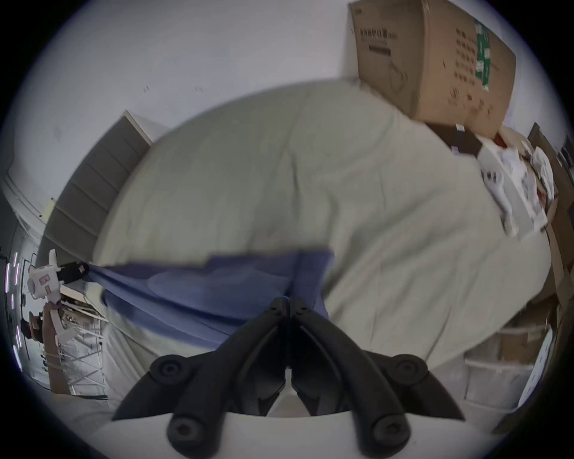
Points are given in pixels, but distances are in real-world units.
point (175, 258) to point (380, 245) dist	38.8 cm
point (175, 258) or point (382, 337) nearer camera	point (382, 337)
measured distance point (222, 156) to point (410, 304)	55.1 cm
